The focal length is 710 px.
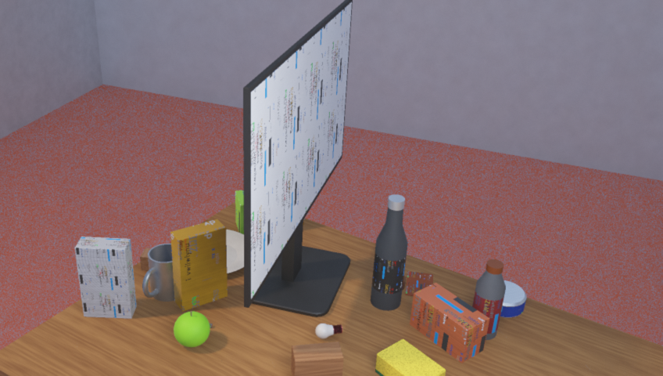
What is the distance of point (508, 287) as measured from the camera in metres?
1.405

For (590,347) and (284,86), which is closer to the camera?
(284,86)

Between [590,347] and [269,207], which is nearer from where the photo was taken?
[269,207]

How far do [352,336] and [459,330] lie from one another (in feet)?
0.647

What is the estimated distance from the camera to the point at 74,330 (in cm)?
127.8

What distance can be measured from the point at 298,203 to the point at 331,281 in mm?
207

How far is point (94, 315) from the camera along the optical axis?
4.299ft

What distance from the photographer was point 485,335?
127.1cm

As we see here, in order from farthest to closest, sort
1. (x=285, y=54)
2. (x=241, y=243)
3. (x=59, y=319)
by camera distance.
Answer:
(x=241, y=243) → (x=59, y=319) → (x=285, y=54)

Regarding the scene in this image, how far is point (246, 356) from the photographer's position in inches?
48.83

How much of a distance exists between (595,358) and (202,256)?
2.418 feet

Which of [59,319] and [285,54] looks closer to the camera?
[285,54]

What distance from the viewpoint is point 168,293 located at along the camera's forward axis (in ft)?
4.453

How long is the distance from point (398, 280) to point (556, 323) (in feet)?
1.042

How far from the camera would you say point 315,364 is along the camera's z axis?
1.167 metres

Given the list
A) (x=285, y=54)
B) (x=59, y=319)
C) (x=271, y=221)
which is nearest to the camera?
(x=285, y=54)

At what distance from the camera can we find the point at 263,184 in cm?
109.2

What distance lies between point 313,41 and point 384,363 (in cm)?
56.2

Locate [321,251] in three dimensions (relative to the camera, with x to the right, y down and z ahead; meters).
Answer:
(-0.021, 0.136, 1.533)

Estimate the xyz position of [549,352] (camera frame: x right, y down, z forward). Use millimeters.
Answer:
(396, 298, 1294)

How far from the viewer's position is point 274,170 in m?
1.135

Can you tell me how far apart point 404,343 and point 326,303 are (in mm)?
200

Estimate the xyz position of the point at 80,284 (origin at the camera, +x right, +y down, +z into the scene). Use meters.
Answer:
(-0.450, 0.173, 1.278)
